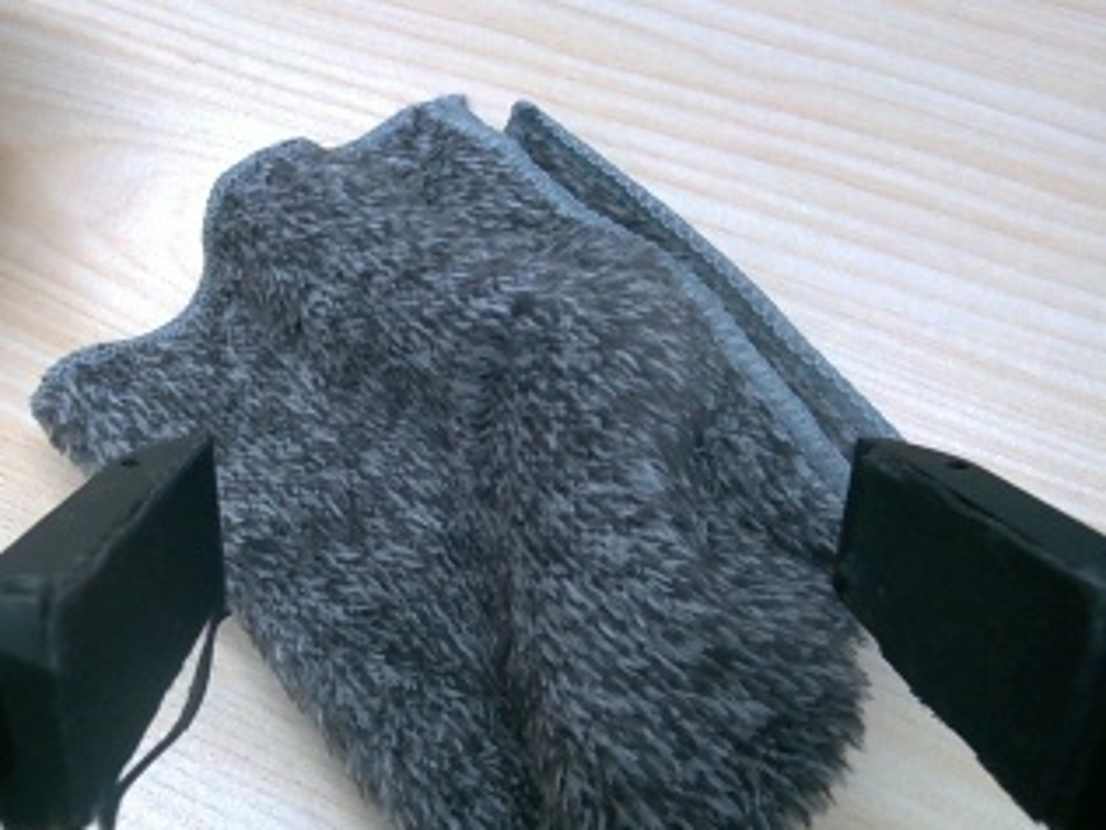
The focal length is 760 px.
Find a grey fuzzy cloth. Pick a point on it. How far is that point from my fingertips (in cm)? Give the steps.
Where the fingertips would meet: at (521, 464), depth ≈ 11.2 cm
Grey fuzzy cloth: at (509, 509), depth ≈ 12.9 cm
Ahead = object depth − fingertip depth = 12.9 − 11.2 = 1.7 cm
Right of the fingertips ≈ -0.1 cm
Down from the fingertips ≈ 0.9 cm
Distance = √(ahead² + right² + down²) = √(1.7² + (-0.1)² + 0.9²) = 1.9 cm
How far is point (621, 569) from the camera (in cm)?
11.6
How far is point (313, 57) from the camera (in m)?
0.21
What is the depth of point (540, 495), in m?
0.12
